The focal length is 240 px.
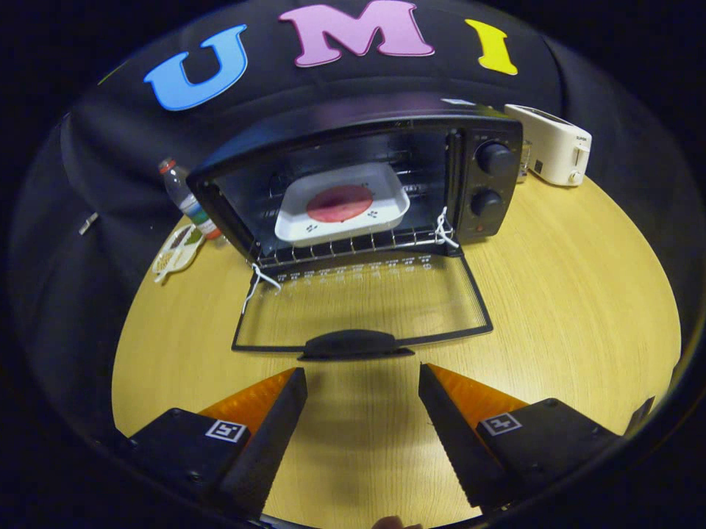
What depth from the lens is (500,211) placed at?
232mm

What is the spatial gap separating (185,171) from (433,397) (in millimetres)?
473

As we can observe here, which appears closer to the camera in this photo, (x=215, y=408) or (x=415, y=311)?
(x=215, y=408)

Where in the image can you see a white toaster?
(550, 143)

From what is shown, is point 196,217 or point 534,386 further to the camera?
point 196,217

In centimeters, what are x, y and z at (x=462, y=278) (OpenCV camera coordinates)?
(13.1, 1.9, 26.1)

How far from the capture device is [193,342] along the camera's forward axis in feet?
0.885

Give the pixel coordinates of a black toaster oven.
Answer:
(487,180)

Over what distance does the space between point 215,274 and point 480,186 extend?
1.379ft

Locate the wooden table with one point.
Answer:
[583,308]

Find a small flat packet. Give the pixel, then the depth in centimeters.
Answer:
[177,251], 44.2 centimeters

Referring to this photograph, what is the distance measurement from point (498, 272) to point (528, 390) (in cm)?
16.9

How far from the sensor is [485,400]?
0.082m

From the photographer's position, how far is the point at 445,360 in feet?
0.649

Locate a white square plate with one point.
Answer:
(384,192)

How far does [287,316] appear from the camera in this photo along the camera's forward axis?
0.889 ft

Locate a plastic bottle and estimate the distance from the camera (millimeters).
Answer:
(182, 195), 308 millimeters

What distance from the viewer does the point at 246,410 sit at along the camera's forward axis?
3.30 inches

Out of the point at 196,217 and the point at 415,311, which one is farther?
the point at 196,217

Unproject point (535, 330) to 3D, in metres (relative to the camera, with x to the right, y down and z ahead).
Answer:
(0.195, 0.081, 0.187)

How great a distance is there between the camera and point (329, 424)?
0.172m

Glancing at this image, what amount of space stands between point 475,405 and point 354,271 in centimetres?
23.8

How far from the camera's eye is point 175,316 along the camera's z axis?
12.40 inches
